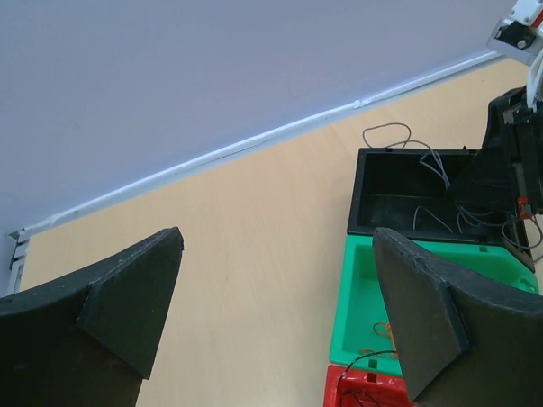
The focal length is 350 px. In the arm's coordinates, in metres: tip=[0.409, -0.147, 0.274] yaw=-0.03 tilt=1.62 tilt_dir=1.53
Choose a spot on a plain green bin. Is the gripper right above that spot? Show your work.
Plain green bin: at (361, 308)
Going straight down, the gripper lands at: (325, 361)
Offset right in the picture ≈ 0.034 m
Offset up in the picture ≈ 0.070 m
Picture right, in the arm's axes = (cos(yaw), sin(yaw)) = (cos(-0.03), sin(-0.03)) = (1.000, -0.030)
Picture up, in the arm's axes = (-sin(yaw), cos(yaw)) = (0.030, 1.000)
Move = offset right × picture right + offset up × picture up = 0.034 × (1.000, -0.030) + 0.070 × (0.030, 1.000) = (0.036, 0.069) m
Target = tip + move = (0.409, -0.147) + (0.036, 0.069) = (0.445, -0.078) m
Length of the move = √(0.036² + 0.069²) = 0.078 m
Lined up (within 0.02 m)? 0.078 ≥ 0.02, so no
